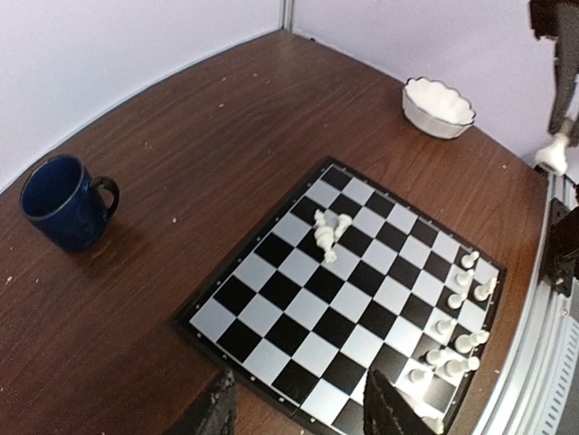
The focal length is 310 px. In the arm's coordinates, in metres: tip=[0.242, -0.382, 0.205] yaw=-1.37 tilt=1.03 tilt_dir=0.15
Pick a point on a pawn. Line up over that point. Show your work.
Pawn: pixel (467, 262)
Going straight down, the gripper lands at: (283, 400)
Offset right in the picture: about 0.212 m
Offset up in the picture: about 0.139 m
Picture right, in the arm's axes = (cos(yaw), sin(yaw)) = (cos(-1.37), sin(-1.37)) = (0.199, -0.980)
Picture up, in the arm's axes = (-sin(yaw), cos(yaw)) = (0.980, 0.199)
Move = offset right * picture right + offset up * picture up = 0.212 * (0.199, -0.980) + 0.139 * (0.980, 0.199) = (0.178, -0.180) m
Goal = tip + move = (0.242, -0.382) + (0.178, -0.180) = (0.420, -0.562) m
Distance to move = sqrt(0.178^2 + (-0.180)^2) = 0.253 m
Lined up before moving (within 0.02 m)? 0.253 >= 0.02, so no
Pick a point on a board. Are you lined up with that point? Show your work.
Board: pixel (300, 325)
Going straight down, the gripper lands at: (283, 400)
Offset right in the picture: about 0.014 m
Offset up in the picture: about 0.070 m
Picture right, in the arm's axes = (cos(yaw), sin(yaw)) = (cos(-1.37), sin(-1.37)) = (0.199, -0.980)
Picture up, in the arm's axes = (-sin(yaw), cos(yaw)) = (0.980, 0.199)
Move = offset right * picture right + offset up * picture up = 0.014 * (0.199, -0.980) + 0.070 * (0.980, 0.199) = (0.071, 0.000) m
Goal = tip + move = (0.242, -0.382) + (0.071, 0.000) = (0.313, -0.382) m
Distance to move = sqrt(0.071^2 + 0.000^2) = 0.071 m
Lined up (within 0.02 m)? 0.071 >= 0.02, so no
